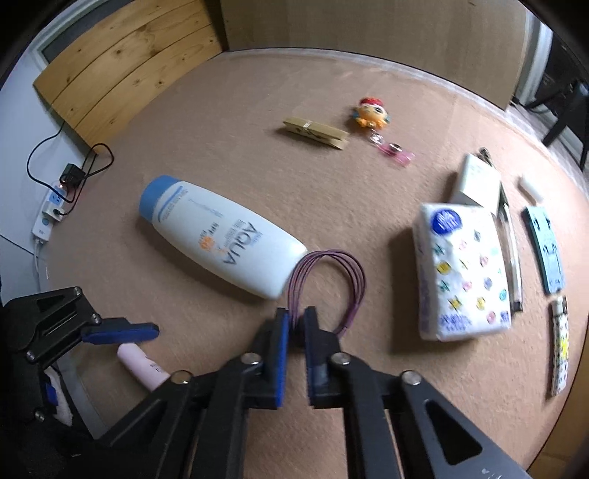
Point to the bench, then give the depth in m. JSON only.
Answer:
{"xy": [368, 81], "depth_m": 0.204}

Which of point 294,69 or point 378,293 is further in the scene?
point 294,69

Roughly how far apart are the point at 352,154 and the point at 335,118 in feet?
0.174

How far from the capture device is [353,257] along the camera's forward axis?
13.6 centimetres

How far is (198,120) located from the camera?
230 mm

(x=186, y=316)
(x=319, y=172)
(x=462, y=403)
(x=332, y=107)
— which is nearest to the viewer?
(x=462, y=403)

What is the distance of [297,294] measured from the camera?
0.132 metres

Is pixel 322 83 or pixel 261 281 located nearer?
pixel 261 281

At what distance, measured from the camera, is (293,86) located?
220mm

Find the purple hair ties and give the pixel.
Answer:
[327, 279]

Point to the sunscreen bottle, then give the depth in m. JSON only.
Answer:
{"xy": [220, 235], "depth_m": 0.127}

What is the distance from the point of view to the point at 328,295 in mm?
130

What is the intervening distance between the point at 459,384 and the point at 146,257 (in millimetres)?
252

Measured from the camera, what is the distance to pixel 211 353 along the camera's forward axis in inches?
5.08

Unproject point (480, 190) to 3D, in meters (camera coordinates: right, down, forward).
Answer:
(0.126, -0.044, 0.111)

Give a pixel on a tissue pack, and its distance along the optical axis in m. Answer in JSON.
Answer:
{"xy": [461, 272], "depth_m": 0.092}

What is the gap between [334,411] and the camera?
0.105 metres

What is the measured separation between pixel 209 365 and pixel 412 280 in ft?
0.451

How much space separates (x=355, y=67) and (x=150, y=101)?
39.9cm

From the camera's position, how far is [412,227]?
0.131 metres

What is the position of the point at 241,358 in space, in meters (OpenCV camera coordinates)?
(-0.021, 0.040, 0.079)
